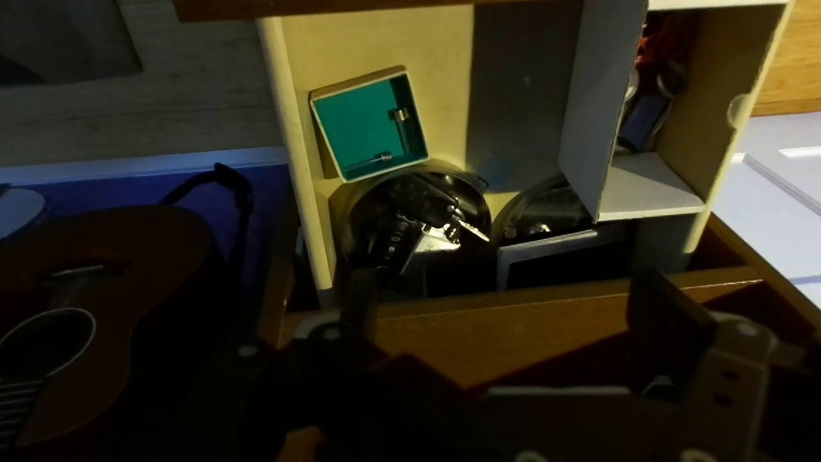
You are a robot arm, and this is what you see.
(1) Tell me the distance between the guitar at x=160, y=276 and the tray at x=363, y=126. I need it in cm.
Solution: ~51.7 centimeters
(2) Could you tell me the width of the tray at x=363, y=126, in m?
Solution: ~0.072 meters
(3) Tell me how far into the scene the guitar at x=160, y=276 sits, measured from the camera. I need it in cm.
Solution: ~70.8 centimeters
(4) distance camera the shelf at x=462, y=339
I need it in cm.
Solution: ~33.7 centimeters
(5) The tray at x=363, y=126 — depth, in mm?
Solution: ~350 millimeters
